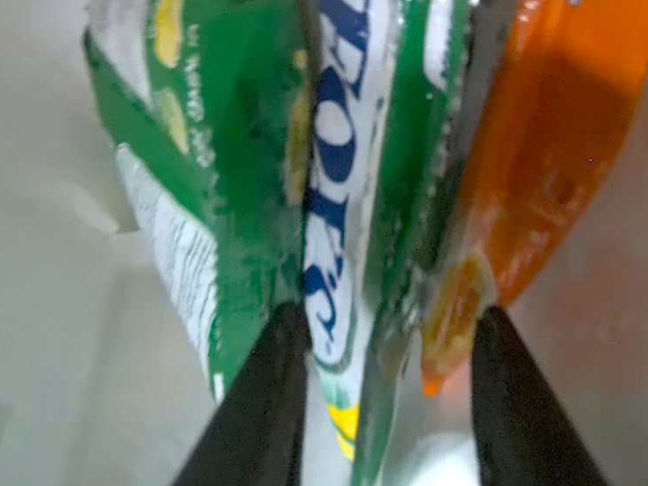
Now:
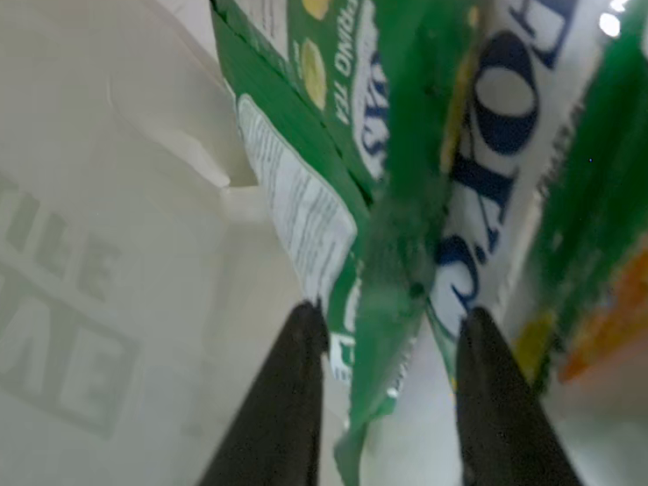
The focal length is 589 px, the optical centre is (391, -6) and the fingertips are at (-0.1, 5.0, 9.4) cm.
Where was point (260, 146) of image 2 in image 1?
[138, 193]
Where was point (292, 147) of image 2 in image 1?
[168, 192]
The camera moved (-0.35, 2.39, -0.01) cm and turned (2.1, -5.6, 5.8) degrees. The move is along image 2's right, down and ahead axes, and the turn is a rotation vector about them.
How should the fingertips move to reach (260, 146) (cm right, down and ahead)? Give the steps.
Match in image 1: (138, 193)
Lens distortion: small
With the camera's turn undone = (138, 193) rotated by (-2.1, 5.6, -5.8) degrees = (222, 231)
Disparity in y = 231 - 146 = 85 px
Pixels from centre = 231 - (-6) = 237 px
Depth = (focal length * move down - pixels from centre * move ahead) / disparity = (589 * 2.39 - 237 * (-0.01)) / 85 = (1407.71 - (-2.37)) / 85 = 1410.08 / 85 = 16.6 cm
Right of the camera ~ -3.7 cm
Down from the camera ~ 4.0 cm
Offset = (right, down, depth) - fingertips = (-3.7, 4.0, 16.6) - (-0.1, 5.0, 9.4) = (-3.6, -1.0, 7.2) cm
Would the fingertips close on that exact spot? no
